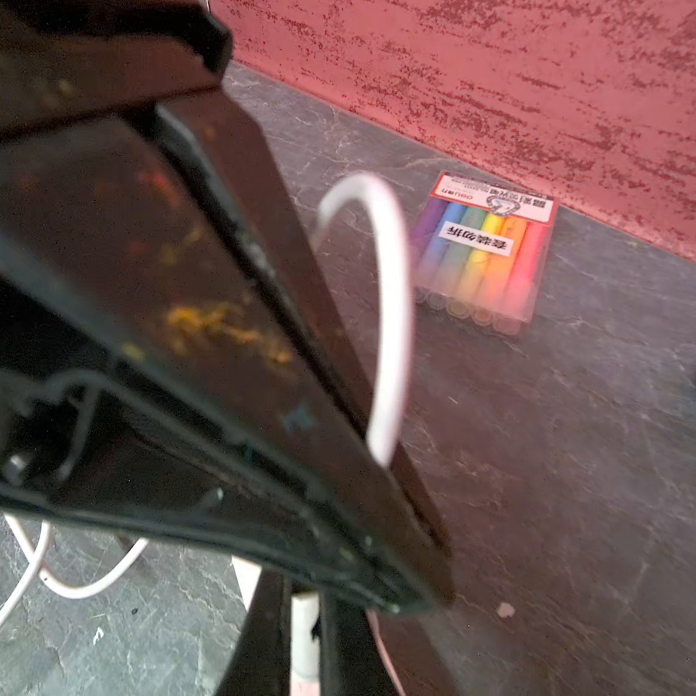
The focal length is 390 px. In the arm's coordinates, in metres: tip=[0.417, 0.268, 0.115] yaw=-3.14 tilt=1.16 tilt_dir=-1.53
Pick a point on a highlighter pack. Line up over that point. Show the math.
Highlighter pack: at (483, 227)
Spot straight below the gripper: (297, 563)
Offset right in the image ≈ 0.133 m
Offset up in the image ≈ 0.232 m
Image right, in the arm's axes = (cos(yaw), sin(yaw)) = (cos(-3.14), sin(-3.14)) = (-1.000, -0.002)
Image up, in the arm's axes = (-sin(yaw), cos(yaw)) = (0.002, -1.000)
Move = offset right × image right + offset up × image up = 0.133 × (-1.000, -0.002) + 0.232 × (0.002, -1.000) = (-0.133, -0.232) m
New position = tip + move = (0.417, 0.268) + (-0.133, -0.232) = (0.284, 0.036) m
Distance to move = √((-0.133)² + (-0.232)²) = 0.267 m
Lined up before moving (within 0.02 m)? 0.267 ≥ 0.02, so no
